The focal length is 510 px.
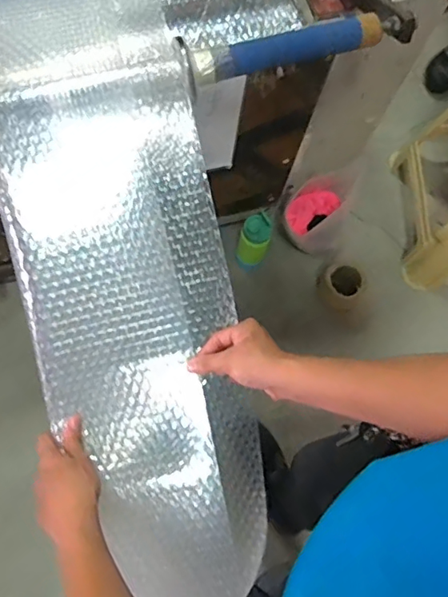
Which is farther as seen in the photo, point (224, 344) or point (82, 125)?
point (224, 344)

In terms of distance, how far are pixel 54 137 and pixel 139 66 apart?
12.5 centimetres

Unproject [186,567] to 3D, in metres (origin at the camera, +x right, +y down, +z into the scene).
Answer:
(-0.043, 0.270, 0.577)

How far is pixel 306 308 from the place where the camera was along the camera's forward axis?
4.616 ft

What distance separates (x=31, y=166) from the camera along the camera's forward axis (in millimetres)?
516

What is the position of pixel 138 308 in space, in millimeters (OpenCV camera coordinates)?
(-99, 6, 577)

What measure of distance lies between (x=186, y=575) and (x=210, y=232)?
0.359m

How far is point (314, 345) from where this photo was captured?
4.600 feet

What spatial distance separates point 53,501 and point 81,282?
21.5 cm

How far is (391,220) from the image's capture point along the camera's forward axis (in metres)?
1.460

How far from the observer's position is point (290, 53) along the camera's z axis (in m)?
0.542

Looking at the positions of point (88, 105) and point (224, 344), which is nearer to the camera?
point (88, 105)

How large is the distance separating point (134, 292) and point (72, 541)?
24.1cm

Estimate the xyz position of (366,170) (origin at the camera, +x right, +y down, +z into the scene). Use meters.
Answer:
(0.397, -0.377, 1.438)

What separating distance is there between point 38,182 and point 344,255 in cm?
95.1

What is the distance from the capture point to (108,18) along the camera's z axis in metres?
0.610

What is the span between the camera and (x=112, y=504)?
58.0 cm

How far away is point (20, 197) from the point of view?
1.703ft

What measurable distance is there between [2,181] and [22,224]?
0.050 m

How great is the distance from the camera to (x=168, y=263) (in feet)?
1.877
